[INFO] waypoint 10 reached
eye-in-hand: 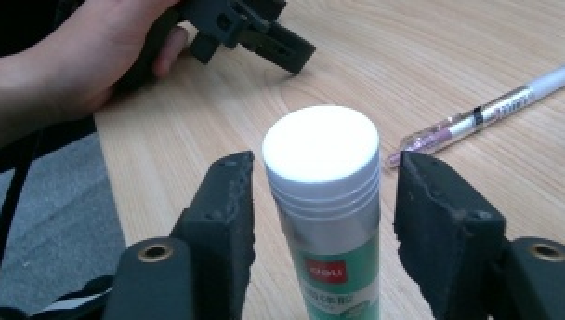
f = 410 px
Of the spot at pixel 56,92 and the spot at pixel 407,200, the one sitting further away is the spot at pixel 56,92.
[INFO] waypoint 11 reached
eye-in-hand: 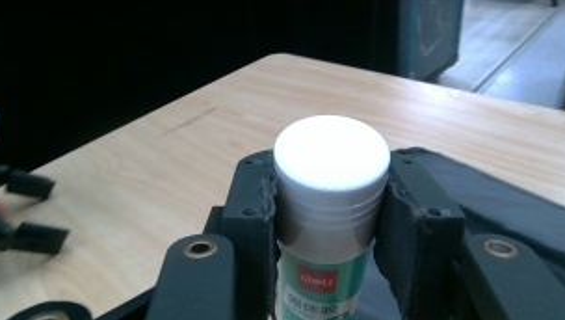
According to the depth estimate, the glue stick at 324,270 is 9.5 centimeters from the camera.
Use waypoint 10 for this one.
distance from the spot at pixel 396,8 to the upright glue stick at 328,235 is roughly 30.7 centimeters
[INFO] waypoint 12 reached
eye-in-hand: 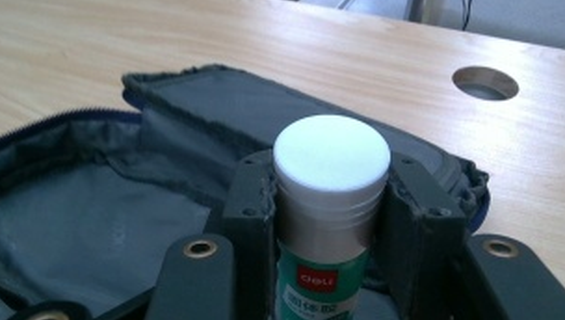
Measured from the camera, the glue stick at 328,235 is 8.7 centimeters away.
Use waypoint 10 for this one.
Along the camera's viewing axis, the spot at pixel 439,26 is 31.0 centimeters out.
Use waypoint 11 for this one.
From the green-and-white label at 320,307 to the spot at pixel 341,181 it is 4.5 centimeters.
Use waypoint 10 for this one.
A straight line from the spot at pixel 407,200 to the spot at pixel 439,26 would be 26.4 centimeters long.
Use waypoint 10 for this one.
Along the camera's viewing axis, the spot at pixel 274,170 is 7.9 centimeters out.
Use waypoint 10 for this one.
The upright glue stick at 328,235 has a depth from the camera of 9.2 centimeters.
